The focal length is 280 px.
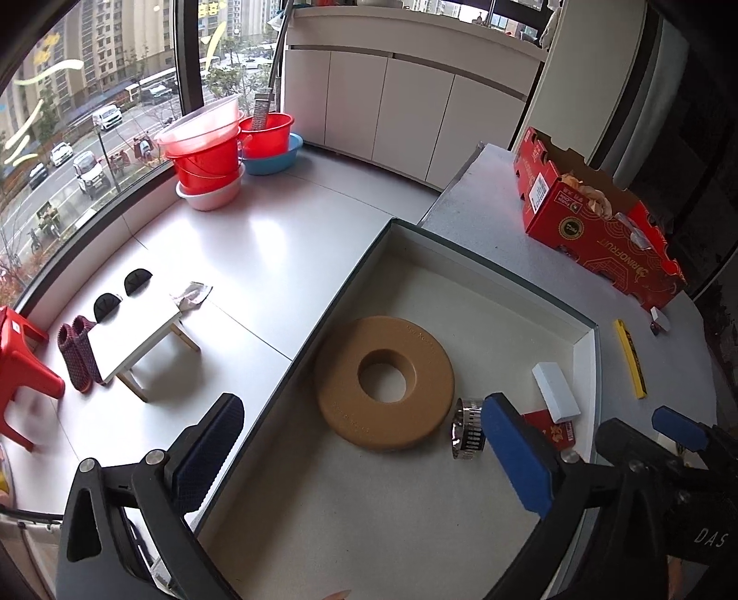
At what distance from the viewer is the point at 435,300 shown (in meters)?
0.217

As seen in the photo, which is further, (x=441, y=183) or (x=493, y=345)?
(x=441, y=183)

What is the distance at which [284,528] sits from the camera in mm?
119

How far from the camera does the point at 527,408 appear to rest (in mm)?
176

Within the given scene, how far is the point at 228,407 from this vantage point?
0.093 metres

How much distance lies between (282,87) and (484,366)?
64.58 inches

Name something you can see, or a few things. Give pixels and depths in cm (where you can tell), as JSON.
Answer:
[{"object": "metal hose clamp", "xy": [468, 429], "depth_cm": 13.6}, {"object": "tan wooden ring", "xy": [385, 383]}, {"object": "white block", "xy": [556, 393], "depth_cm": 16.4}, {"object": "shallow grey tray", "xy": [377, 507], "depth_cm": 13.2}]

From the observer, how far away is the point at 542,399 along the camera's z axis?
0.181 meters

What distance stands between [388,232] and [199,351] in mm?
732

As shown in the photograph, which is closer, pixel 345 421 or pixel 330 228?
pixel 345 421

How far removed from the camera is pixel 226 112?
0.759 metres

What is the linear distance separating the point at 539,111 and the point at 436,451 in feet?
3.312

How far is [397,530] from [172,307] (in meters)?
0.673

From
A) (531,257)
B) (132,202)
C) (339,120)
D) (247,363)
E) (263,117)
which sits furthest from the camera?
(339,120)

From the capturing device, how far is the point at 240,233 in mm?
991

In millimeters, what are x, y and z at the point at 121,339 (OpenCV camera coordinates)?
(-589, 59, 508)

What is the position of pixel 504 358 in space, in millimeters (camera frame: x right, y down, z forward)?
(109, 33, 196)

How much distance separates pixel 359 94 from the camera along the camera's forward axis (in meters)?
0.989
